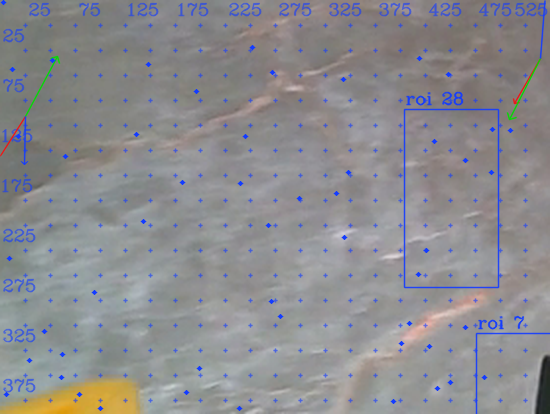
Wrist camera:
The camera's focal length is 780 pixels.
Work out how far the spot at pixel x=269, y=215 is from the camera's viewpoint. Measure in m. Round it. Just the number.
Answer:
0.22
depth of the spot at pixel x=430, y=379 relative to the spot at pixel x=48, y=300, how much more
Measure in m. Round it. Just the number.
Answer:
0.10
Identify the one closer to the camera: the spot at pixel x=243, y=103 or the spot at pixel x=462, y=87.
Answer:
spot at pixel x=243, y=103
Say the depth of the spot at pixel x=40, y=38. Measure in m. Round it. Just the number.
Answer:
0.17
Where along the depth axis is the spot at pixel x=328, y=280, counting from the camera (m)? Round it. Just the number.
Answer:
0.24
